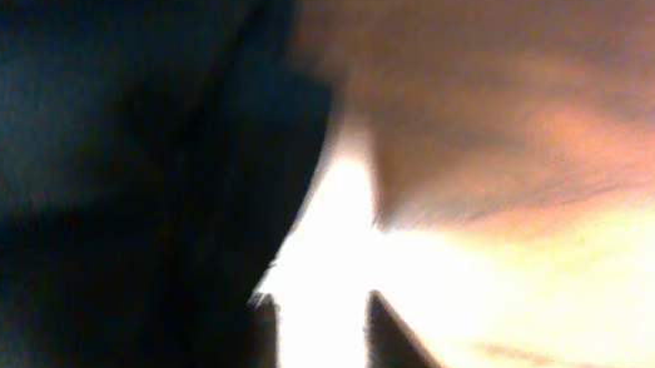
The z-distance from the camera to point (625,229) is 107 mm.
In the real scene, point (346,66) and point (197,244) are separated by 64 mm, point to point.
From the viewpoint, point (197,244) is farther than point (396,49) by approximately 24 mm.
